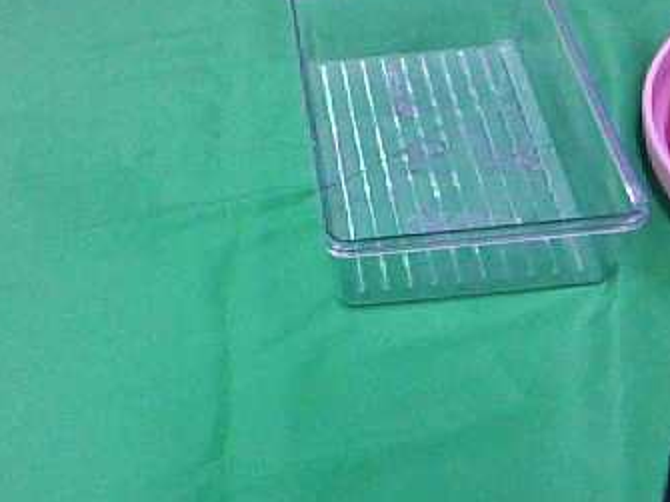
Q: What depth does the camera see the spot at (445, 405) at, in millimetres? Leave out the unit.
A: 412
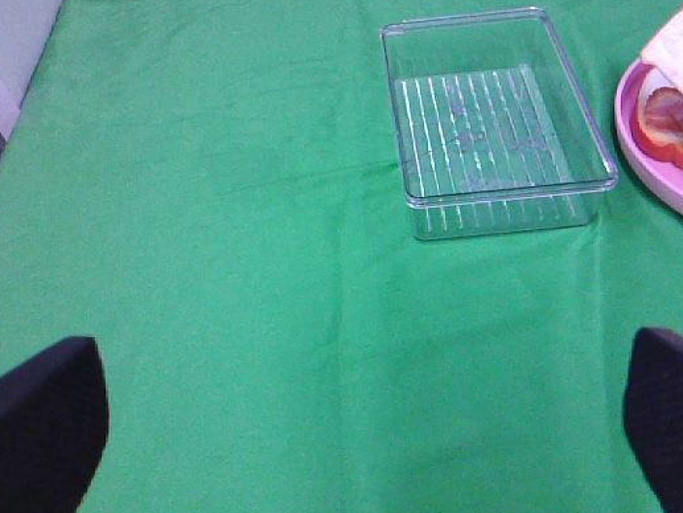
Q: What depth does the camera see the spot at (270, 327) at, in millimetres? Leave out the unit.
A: 414
